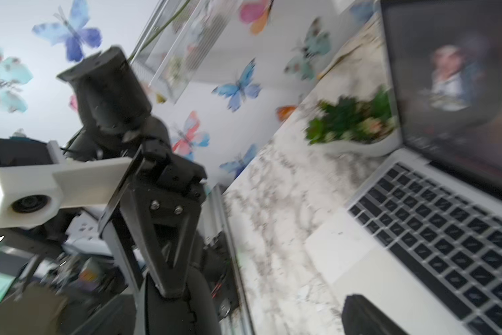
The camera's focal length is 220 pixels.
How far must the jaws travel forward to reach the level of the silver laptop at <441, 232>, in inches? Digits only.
6.0

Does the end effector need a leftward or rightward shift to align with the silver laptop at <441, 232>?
right

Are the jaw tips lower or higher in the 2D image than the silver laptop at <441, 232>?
lower

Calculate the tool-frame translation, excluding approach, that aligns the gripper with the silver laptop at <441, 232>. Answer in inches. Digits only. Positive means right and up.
(9.5, -3.2)

